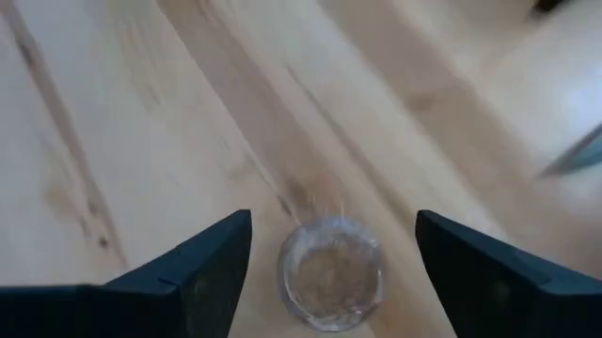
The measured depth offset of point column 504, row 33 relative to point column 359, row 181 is 2.7 centimetres.
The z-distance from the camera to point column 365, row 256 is 15.7 centimetres.
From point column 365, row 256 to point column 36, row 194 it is 18.0 centimetres.
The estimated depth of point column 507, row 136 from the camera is 17.5 centimetres.
